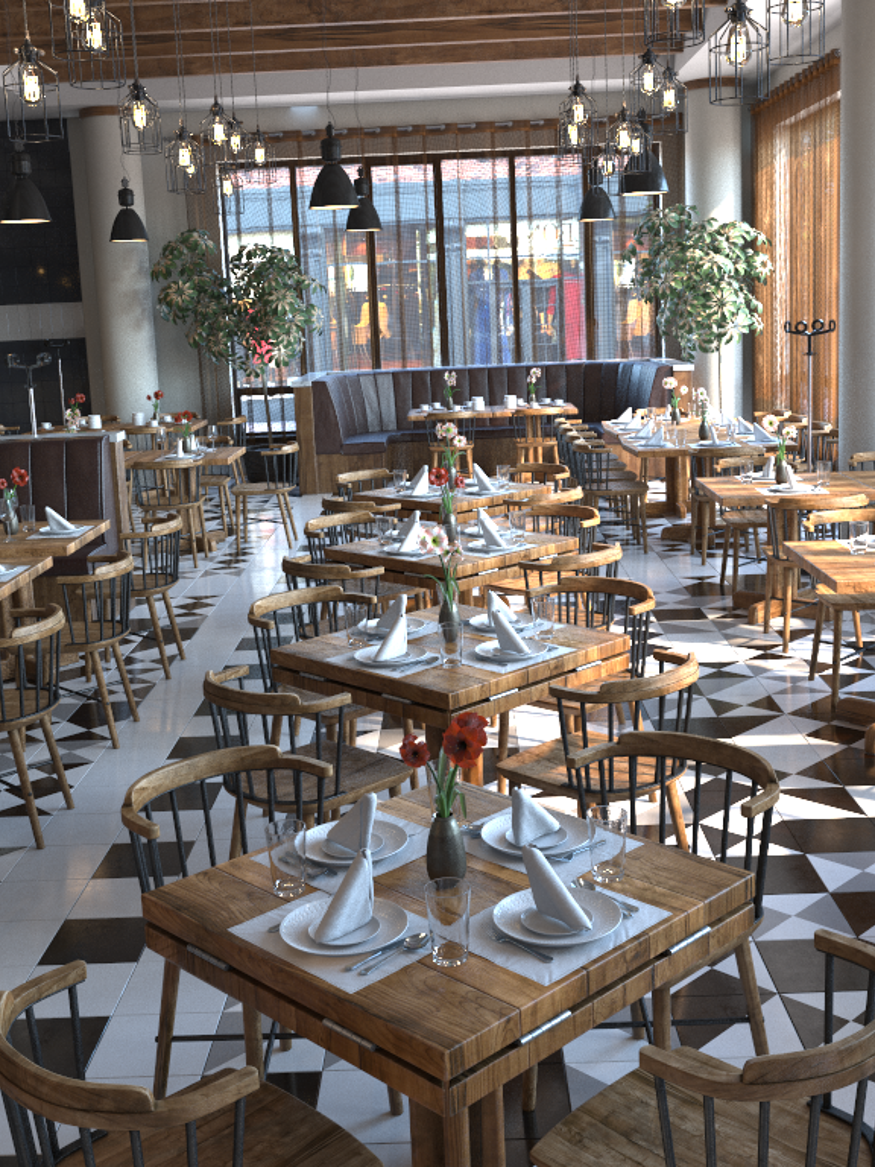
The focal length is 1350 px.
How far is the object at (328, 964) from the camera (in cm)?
242.3
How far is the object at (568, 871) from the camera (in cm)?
241.9
